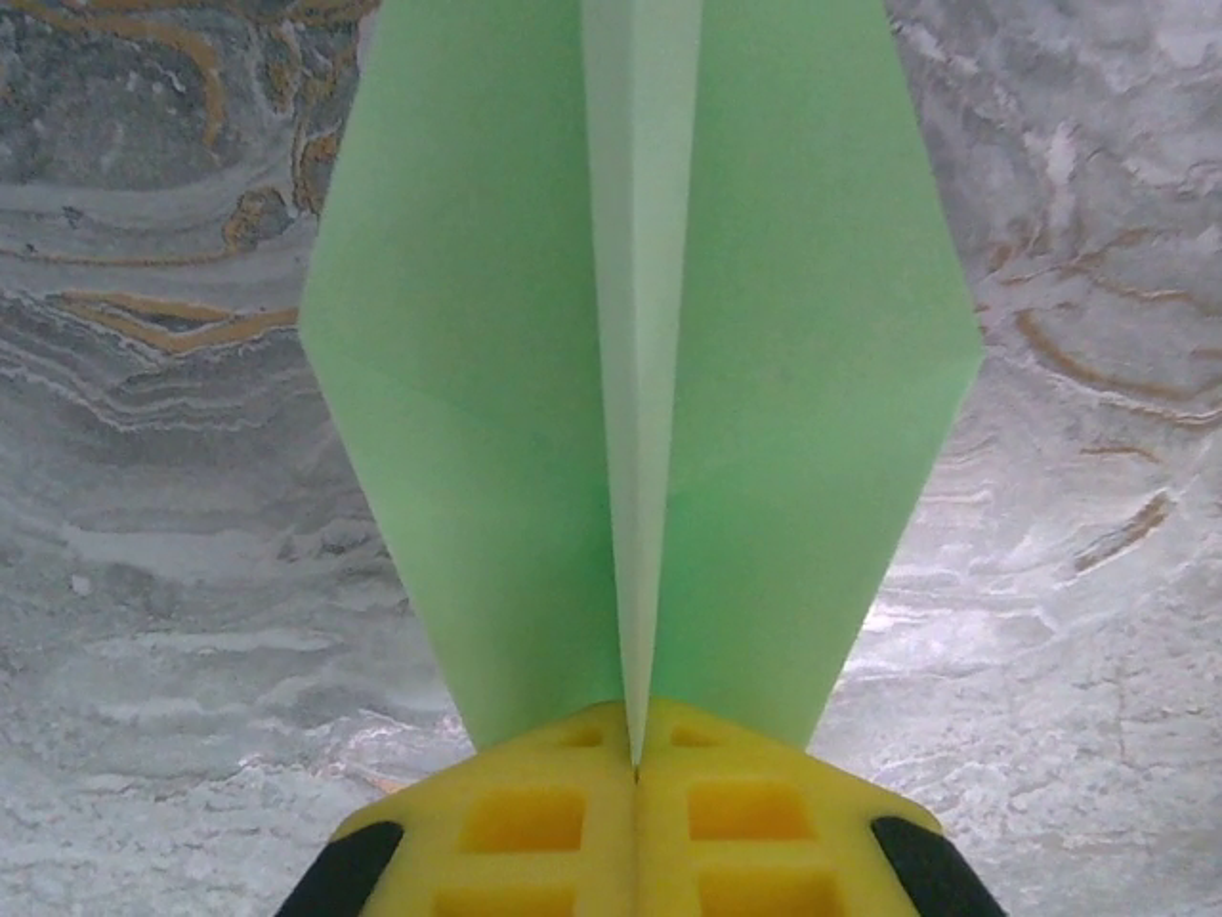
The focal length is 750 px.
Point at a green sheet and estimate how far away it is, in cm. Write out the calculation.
Location: (587, 228)
Endpoints: (317, 373), (972, 373)
Size in pixels = 972 − 317 = 655 px
Actual size ≈ 7.1 cm
Distance from the camera = focal length × actual size ÷ size in pixels = 750 × 7.1 ÷ 655 = 8.1 cm
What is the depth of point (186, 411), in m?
0.10
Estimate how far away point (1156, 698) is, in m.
0.15
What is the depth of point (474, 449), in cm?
8.1
